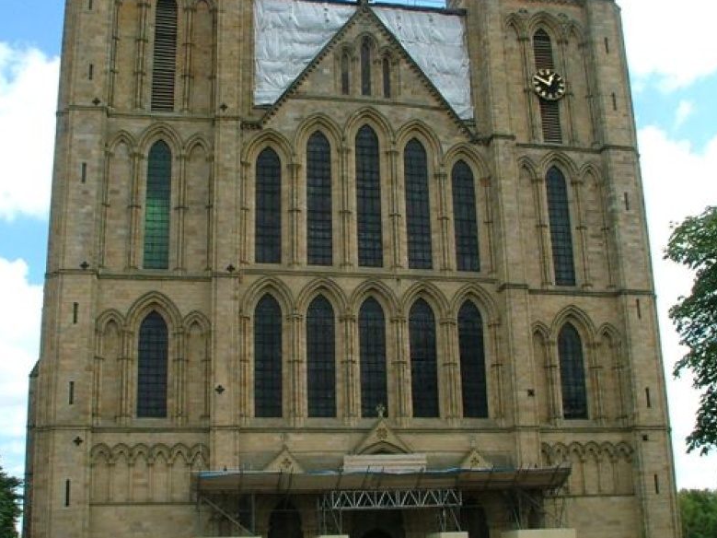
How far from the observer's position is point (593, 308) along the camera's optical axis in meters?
39.7

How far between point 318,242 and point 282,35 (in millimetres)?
9293

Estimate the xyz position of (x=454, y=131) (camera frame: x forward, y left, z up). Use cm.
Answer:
(4057, -381, 547)

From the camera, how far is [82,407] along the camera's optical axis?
111 feet

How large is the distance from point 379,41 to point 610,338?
588 inches

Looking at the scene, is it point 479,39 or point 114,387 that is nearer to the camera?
point 114,387

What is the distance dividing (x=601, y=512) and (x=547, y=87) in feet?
56.7

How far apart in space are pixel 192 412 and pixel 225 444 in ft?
5.91

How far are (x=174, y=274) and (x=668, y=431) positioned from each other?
19282mm

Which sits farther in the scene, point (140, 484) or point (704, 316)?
point (140, 484)

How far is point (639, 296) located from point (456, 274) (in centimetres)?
741

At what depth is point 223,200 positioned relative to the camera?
121ft

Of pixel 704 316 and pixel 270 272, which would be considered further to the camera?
pixel 270 272

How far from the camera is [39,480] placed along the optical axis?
110 feet

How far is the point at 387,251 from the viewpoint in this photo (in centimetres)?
3831

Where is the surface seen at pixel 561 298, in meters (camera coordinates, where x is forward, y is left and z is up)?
(39.48, -7.85, -1.15)

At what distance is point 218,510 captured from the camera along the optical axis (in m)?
33.1

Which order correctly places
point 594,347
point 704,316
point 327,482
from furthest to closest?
point 594,347 → point 327,482 → point 704,316

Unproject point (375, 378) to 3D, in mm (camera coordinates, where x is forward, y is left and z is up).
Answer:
(36961, -598, -3940)

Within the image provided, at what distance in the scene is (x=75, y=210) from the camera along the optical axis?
118ft

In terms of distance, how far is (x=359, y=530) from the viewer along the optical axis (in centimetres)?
3552

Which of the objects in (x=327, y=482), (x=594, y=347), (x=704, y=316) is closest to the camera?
(x=704, y=316)

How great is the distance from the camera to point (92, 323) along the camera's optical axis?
115 ft
